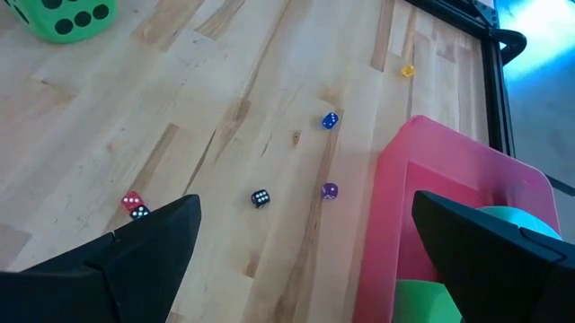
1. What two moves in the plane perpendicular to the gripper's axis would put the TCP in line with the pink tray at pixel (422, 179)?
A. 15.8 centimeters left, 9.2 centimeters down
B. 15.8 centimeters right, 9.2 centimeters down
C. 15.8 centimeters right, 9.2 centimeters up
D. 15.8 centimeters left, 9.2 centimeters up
B
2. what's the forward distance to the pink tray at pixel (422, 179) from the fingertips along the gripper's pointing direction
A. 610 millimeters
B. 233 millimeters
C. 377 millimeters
B
